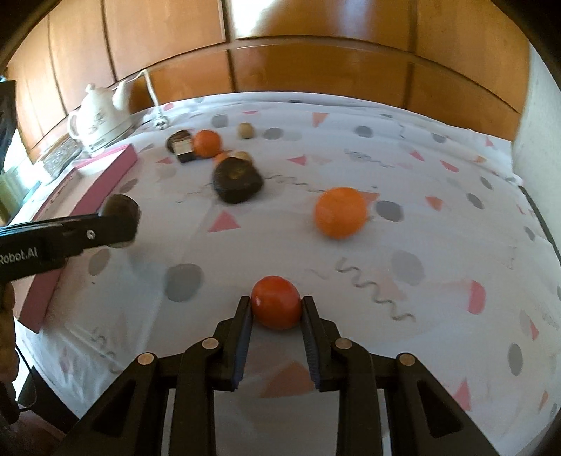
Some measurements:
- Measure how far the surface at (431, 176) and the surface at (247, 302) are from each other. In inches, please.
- 10.8 inches or so.
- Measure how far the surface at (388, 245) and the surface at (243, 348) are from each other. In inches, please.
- 5.3 inches or so.
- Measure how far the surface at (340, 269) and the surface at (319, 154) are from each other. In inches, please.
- 6.6 inches or so.
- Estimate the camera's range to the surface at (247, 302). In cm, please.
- I'd estimate 11.3 centimeters.
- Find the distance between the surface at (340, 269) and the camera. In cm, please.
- Around 14.5 centimeters.
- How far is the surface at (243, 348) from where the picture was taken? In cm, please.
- The depth is 8.5 centimeters.
